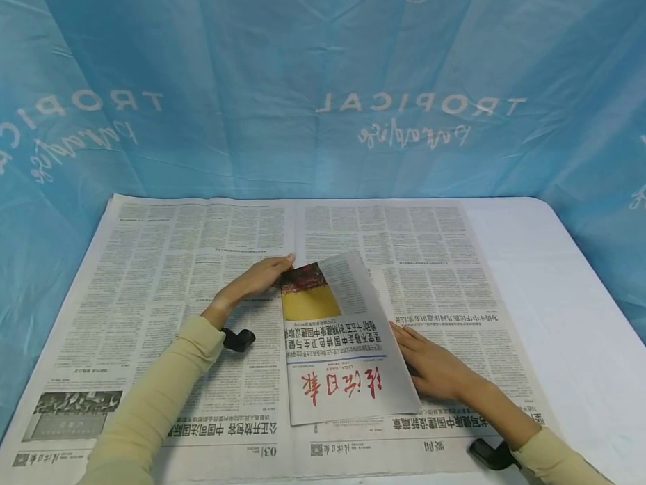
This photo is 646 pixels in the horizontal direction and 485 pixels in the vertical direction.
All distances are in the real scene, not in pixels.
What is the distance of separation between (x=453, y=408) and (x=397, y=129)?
53.6cm

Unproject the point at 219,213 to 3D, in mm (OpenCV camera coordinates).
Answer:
(-220, -67, 692)

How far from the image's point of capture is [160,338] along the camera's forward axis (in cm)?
52.8

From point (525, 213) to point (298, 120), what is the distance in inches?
22.29

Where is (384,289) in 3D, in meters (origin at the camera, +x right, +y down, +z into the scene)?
(0.113, 0.096, 0.611)

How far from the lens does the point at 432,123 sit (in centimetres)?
62.6

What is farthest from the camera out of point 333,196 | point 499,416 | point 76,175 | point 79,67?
point 333,196

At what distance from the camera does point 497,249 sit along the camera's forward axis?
0.694m

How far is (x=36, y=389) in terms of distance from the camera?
467 mm

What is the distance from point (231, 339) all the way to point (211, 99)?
1.385 ft

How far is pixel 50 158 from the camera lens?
1.728 ft

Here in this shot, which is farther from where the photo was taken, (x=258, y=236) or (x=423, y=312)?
(x=258, y=236)

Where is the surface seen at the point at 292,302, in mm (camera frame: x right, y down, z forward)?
(-54, 119, 584)

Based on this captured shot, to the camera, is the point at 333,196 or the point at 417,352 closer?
the point at 417,352

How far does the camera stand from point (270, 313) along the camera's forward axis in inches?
22.51

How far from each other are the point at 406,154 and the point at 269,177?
0.290 meters

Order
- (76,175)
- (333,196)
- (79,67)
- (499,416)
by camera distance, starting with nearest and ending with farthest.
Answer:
(499,416)
(79,67)
(76,175)
(333,196)

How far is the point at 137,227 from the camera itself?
659 millimetres

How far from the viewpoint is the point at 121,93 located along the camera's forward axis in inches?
20.25

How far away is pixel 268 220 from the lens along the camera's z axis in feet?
2.271

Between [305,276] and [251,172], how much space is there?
0.276m

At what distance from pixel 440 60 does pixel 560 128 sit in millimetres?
307
